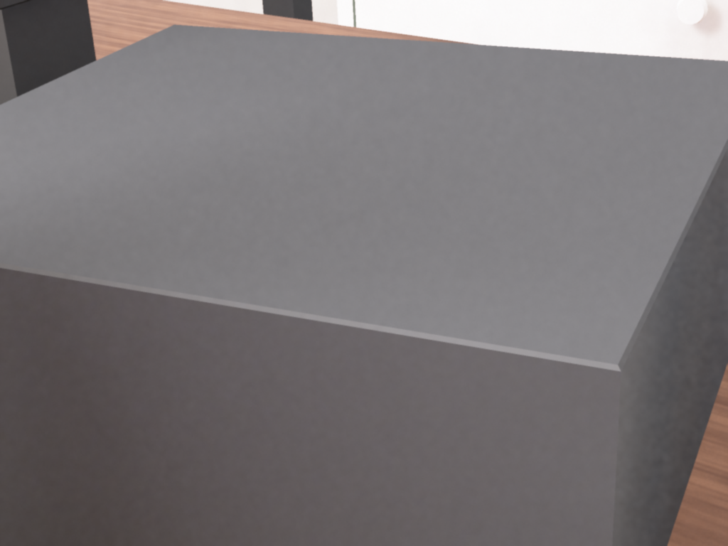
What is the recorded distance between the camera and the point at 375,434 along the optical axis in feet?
0.81

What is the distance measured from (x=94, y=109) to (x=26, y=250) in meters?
0.10

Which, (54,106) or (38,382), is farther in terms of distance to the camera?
(54,106)

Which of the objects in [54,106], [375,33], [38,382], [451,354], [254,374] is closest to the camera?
[451,354]

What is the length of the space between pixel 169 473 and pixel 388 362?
0.07 m

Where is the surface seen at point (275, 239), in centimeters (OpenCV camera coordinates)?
(-2.0, -0.8, 27.5)

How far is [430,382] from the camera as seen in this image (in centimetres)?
23.4

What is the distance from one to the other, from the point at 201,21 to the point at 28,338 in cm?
61.2

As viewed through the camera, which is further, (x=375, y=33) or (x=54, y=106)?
(x=375, y=33)

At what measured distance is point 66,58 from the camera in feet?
1.93

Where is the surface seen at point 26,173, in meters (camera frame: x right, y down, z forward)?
(-0.090, -0.026, 0.322)

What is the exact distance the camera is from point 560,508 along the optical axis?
0.23 m

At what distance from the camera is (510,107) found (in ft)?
1.16

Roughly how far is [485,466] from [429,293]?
0.04m

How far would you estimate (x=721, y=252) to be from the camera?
335 millimetres

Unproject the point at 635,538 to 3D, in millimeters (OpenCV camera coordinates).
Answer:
(58, 57, 259)

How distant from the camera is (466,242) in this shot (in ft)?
0.88

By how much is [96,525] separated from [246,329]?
0.08m

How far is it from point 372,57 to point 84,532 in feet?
0.63

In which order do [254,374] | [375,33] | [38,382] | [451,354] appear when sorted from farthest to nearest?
1. [375,33]
2. [38,382]
3. [254,374]
4. [451,354]

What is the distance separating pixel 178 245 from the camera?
10.79 inches

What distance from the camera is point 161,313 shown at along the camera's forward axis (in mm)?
256
